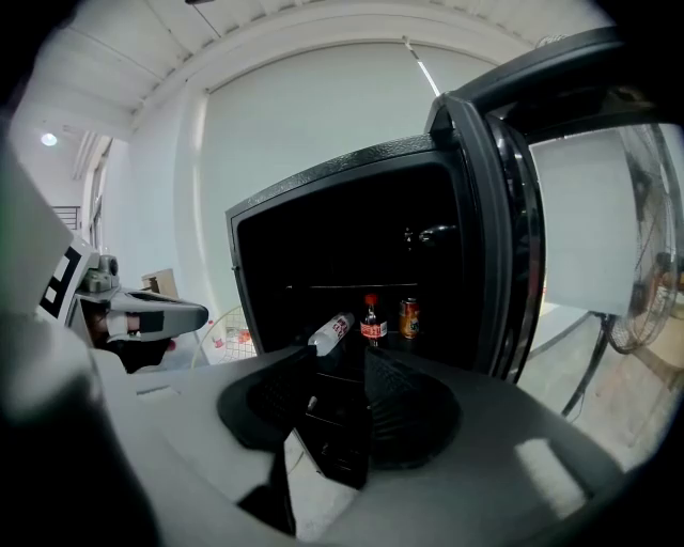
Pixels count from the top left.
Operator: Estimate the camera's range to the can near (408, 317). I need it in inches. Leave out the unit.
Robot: 15.7
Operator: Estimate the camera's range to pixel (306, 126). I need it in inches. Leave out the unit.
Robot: 29.2
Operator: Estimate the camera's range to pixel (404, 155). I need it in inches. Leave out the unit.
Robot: 5.3
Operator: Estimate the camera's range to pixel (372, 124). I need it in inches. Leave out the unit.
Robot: 27.4
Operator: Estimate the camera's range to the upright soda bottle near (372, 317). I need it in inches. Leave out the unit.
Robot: 13.4
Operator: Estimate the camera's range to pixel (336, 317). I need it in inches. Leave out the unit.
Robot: 19.2
